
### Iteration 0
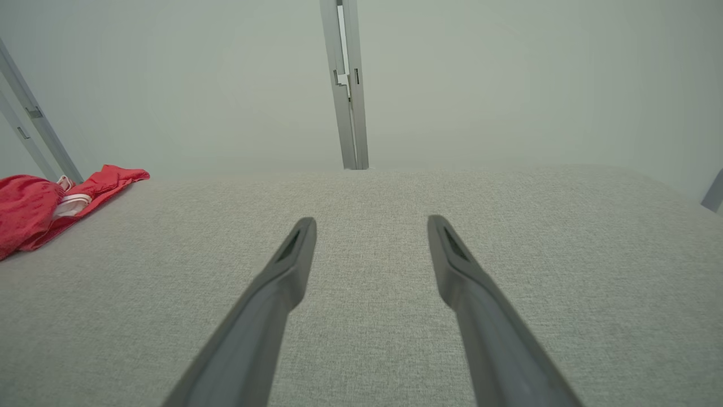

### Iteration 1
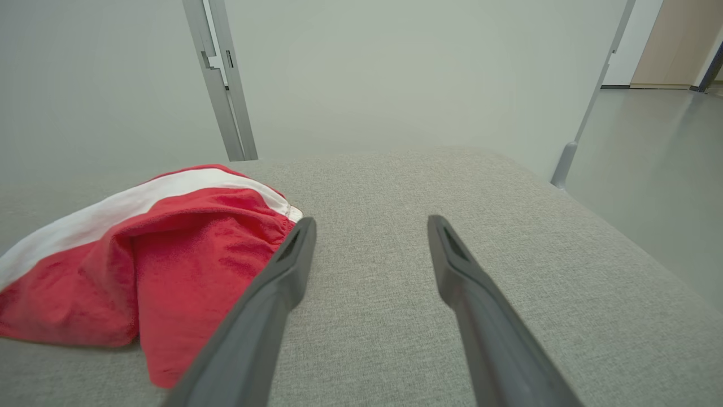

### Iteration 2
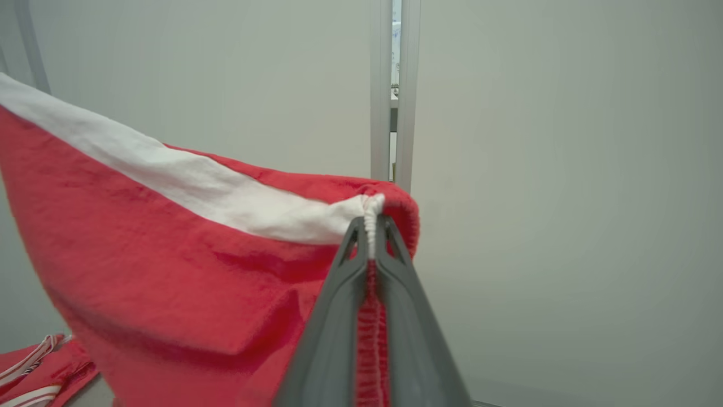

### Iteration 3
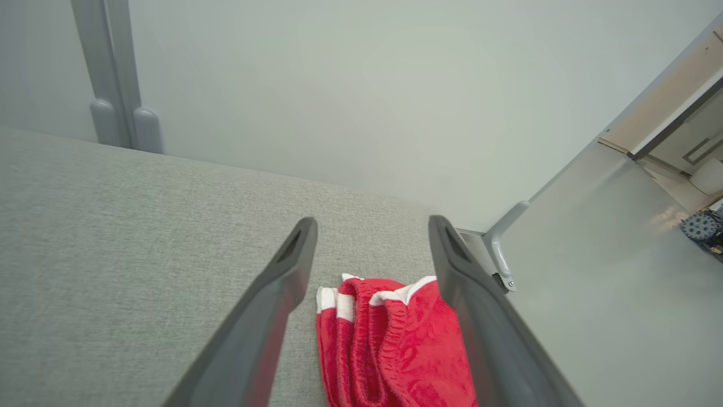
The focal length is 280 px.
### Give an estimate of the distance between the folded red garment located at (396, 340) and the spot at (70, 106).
672 mm

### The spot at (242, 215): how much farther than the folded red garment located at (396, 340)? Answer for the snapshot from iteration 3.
72 mm

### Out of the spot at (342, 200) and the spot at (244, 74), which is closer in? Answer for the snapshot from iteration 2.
the spot at (342, 200)

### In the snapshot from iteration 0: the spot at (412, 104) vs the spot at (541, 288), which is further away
the spot at (412, 104)

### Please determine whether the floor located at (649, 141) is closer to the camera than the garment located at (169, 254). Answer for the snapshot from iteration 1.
no

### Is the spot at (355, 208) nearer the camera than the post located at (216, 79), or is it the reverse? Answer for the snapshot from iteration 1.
the spot at (355, 208)

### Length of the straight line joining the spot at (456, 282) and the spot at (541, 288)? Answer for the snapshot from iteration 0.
207 mm

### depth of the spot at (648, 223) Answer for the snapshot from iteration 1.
1390 mm

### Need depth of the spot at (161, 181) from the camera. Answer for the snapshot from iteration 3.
263 mm

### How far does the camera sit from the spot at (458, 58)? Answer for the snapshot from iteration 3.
522 mm

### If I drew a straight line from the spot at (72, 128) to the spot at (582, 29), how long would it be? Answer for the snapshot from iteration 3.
989 mm

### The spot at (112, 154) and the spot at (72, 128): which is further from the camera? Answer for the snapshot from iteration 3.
the spot at (72, 128)

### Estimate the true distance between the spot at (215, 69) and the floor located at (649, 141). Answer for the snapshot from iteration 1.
3137 mm

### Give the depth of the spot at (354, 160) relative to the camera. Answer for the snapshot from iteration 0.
800 mm

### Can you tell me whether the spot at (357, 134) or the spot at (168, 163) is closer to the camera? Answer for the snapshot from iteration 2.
the spot at (168, 163)

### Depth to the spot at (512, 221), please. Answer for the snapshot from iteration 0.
316 mm

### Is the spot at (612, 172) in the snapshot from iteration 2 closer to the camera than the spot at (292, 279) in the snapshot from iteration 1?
no

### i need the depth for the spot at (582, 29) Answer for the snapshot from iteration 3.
510 mm

